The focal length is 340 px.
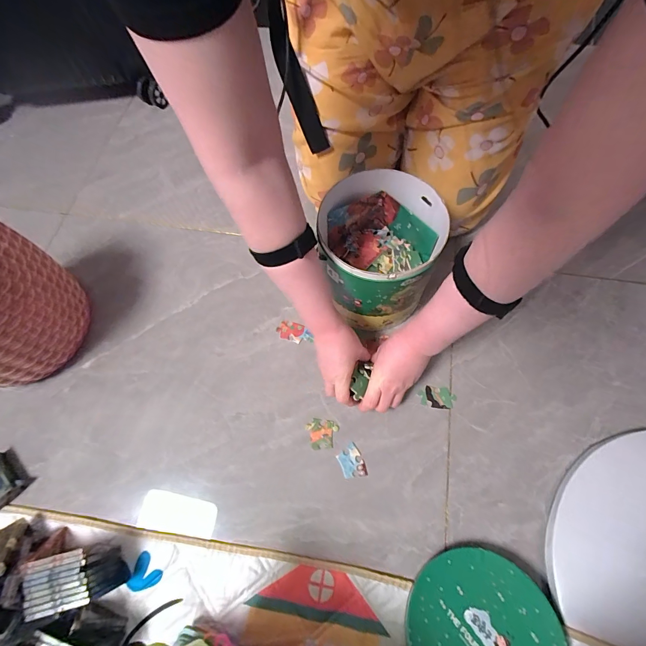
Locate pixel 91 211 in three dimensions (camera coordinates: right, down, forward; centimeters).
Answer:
(-49.3, -23.6, 72.0)

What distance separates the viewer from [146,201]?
0.730 metres

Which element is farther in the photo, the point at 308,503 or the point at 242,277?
the point at 242,277

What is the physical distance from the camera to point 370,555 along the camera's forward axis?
0.464 metres

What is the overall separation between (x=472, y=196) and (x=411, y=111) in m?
0.167

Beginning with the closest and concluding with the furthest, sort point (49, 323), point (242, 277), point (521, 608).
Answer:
point (521, 608), point (49, 323), point (242, 277)

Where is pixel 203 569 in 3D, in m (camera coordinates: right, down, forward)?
(-0.162, 0.334, 0.460)

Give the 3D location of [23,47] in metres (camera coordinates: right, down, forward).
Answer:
(-0.644, -0.593, 0.729)

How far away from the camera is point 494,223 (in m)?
0.331

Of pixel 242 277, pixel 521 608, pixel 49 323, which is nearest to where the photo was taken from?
pixel 521 608

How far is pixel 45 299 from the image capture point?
505mm

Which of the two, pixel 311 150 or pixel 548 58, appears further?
pixel 311 150

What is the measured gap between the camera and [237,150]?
0.977ft

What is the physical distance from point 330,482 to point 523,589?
264 mm

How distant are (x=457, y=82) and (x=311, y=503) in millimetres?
619

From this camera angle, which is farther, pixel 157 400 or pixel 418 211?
pixel 157 400

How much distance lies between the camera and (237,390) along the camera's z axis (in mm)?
566

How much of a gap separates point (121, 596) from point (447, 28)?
33.67 inches

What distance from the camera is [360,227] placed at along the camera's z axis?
1.884ft

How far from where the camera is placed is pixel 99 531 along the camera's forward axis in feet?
1.586

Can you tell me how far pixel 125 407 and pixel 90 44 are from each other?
765mm

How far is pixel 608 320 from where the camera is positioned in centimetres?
59.8

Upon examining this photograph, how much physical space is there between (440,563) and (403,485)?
0.329 ft
